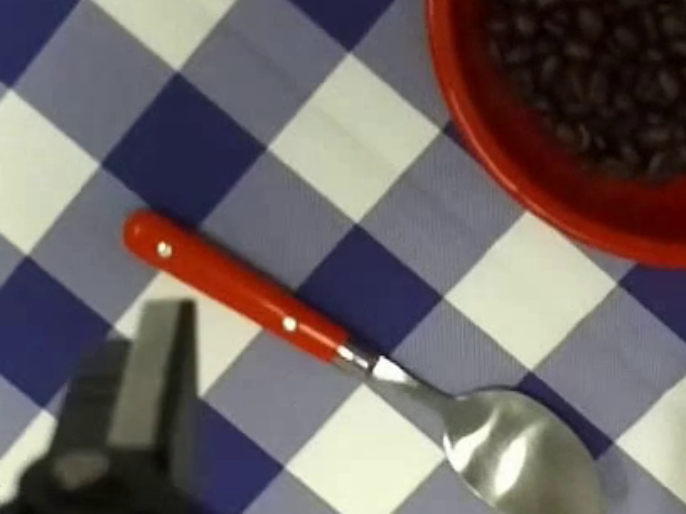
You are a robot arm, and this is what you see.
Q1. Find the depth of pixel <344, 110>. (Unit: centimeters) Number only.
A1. 42.3

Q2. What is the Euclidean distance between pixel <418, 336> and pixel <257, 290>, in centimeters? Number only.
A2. 6.1

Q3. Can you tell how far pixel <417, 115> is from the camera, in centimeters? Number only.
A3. 42.2

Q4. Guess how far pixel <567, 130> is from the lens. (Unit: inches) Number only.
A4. 15.7

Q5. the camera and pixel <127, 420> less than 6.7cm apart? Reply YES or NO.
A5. NO.

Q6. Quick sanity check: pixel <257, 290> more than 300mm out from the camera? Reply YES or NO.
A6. YES.

